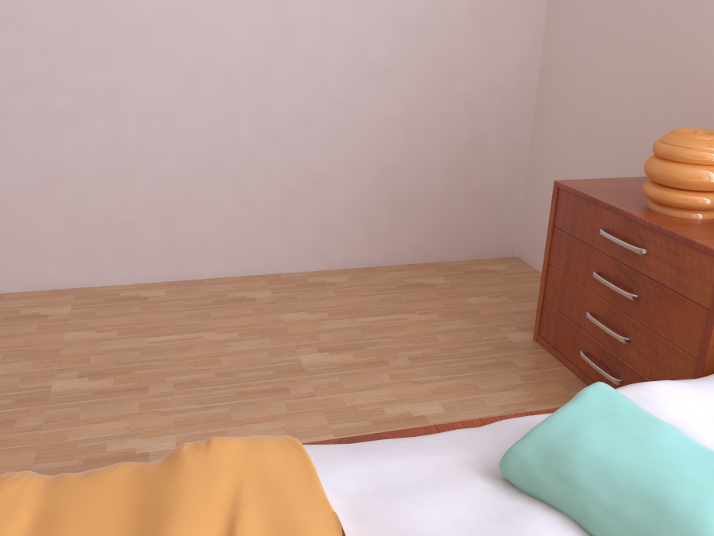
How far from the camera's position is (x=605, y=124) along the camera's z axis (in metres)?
2.77

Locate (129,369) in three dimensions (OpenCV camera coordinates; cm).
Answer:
(-77, 34, 232)

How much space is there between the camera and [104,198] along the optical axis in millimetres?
2873

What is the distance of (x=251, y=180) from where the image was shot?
302cm

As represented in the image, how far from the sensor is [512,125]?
3.28 metres

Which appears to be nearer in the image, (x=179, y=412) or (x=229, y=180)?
(x=179, y=412)

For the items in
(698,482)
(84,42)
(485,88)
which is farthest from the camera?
(485,88)

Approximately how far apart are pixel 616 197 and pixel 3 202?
7.64 ft

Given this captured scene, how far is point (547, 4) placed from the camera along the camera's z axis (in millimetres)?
3116

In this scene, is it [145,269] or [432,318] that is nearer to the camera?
[432,318]

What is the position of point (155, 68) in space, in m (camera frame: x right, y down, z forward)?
(-0.81, -0.80, 2.76)

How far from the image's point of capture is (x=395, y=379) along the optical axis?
2312 mm

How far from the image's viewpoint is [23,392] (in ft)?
7.10

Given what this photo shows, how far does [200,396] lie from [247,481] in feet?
3.12

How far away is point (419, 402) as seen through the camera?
2.18m

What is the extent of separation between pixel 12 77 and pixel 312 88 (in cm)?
117

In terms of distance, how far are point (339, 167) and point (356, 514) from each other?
2077 millimetres

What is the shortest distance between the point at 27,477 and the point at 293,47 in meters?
2.10

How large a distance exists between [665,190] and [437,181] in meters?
1.38

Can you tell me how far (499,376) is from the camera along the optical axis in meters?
2.36

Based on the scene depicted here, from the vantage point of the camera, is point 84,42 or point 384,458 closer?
point 384,458

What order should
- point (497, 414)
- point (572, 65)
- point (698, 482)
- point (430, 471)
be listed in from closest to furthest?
point (698, 482), point (430, 471), point (497, 414), point (572, 65)

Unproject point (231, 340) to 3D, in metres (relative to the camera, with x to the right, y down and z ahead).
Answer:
(-0.47, 0.27, 2.55)
